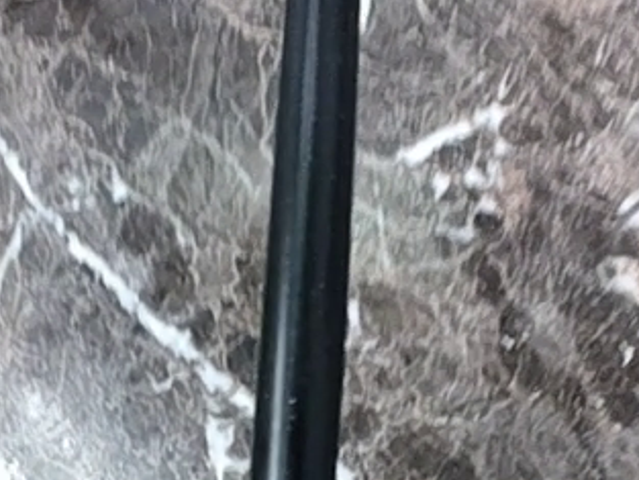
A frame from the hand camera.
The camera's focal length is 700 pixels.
Input: how far away is point (237, 209) from the camera in this shot
No need to be exact. Reply in plain English.
Output: From the viewpoint of this photo, point (237, 209) is 9 inches away.
Input: What's the z-distance of point (237, 207) from the camera? No need to be exact. Reply in plain English.
Output: Relative to the camera, point (237, 207) sits at a depth of 9 inches.
Input: Does the camera see point (186, 197) at a greater distance than point (515, 315)? Yes or no?
Output: Yes.
Input: Which is the far one, point (384, 223) or point (148, 56)? Reply in plain English.
Output: Of point (384, 223) and point (148, 56), the one sitting further away is point (148, 56).
Input: Next, the distance between point (384, 223) and point (237, 207). No need to be exact. Reply in plain English.
Output: A straight line from point (384, 223) to point (237, 207) would be 2 inches long.
